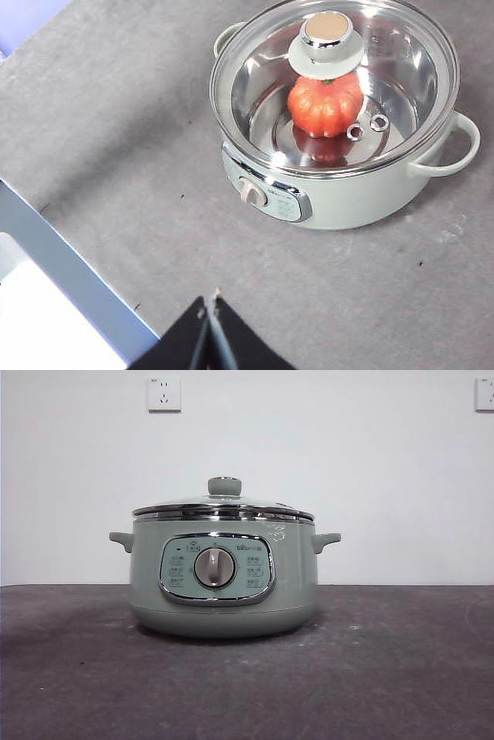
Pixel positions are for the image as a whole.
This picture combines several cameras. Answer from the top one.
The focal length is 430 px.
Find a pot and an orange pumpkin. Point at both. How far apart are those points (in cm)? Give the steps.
Pot: at (326, 201), depth ≈ 42.6 cm
Orange pumpkin: at (326, 103), depth ≈ 45.9 cm
Offset in the image plane ≈ 10.6 cm
Depth offset = 45.9 - 42.6 = 3.3 cm
Distance = √(offset in the image plane² + depth offset²) = √(10.6² + 3.3²) = 11.1 cm
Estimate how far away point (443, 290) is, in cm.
45.6
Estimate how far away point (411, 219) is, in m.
0.496
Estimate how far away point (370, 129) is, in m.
0.508
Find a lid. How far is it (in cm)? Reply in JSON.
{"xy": [392, 54], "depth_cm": 46.9}
